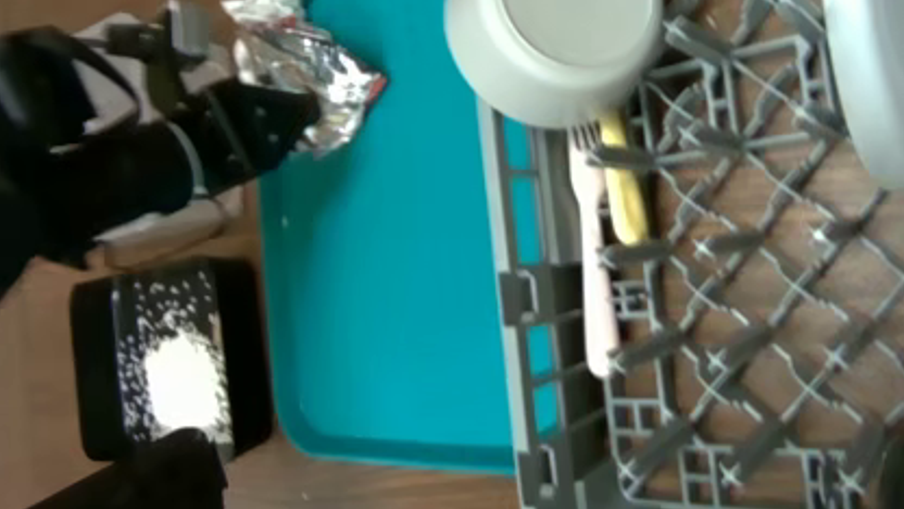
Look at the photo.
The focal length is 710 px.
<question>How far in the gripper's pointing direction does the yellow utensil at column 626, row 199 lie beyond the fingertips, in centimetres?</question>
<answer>30.0 cm</answer>
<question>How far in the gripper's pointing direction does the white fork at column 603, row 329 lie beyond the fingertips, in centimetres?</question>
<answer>28.0 cm</answer>
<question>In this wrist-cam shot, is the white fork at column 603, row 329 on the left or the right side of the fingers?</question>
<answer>Right</answer>
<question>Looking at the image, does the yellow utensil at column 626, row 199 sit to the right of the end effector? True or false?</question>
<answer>True</answer>
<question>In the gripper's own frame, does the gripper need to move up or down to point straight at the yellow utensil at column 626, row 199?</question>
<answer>Down</answer>
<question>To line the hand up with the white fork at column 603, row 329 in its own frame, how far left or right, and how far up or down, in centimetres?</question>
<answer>Right: 2.9 cm, down: 16.8 cm</answer>
